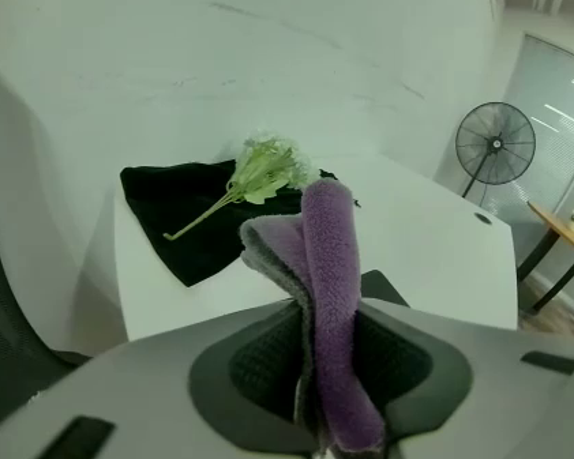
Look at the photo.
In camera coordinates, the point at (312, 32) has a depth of 0.33 m.
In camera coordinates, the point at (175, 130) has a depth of 0.33 m.
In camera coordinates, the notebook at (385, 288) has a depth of 0.23 m.
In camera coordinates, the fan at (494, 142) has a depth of 1.17 m.
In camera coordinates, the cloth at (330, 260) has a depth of 0.10 m.
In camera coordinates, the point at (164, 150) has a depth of 0.34 m.
